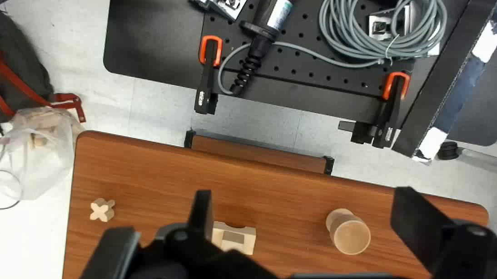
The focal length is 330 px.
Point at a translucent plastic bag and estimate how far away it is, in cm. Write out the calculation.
Location: (32, 152)
Edges: (2, 191), (67, 112)
Apparent size = √((67 − 2)² + (191 − 112)²) = 102 px
Physical size ≈ 35.9 cm
Depth = focal length × physical size / apparent size = 330 × 35.9 / 102 = 116.1 cm
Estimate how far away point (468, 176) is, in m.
1.198
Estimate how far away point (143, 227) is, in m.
0.488
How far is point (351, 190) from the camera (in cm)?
46.8
